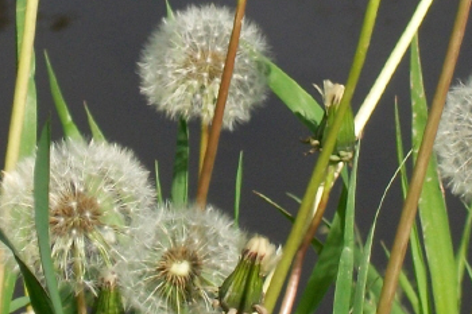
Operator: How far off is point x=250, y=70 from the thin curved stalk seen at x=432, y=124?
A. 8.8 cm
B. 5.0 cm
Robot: A
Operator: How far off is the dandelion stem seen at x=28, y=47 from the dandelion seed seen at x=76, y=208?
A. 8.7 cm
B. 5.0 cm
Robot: B
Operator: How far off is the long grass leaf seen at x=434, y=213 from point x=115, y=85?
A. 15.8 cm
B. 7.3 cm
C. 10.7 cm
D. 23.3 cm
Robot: D
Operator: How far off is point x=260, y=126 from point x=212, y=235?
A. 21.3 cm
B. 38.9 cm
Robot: A
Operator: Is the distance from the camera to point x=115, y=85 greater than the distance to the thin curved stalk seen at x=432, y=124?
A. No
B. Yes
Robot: B
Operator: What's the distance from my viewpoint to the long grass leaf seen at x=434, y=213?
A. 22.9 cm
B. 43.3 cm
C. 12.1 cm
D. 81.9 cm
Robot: B
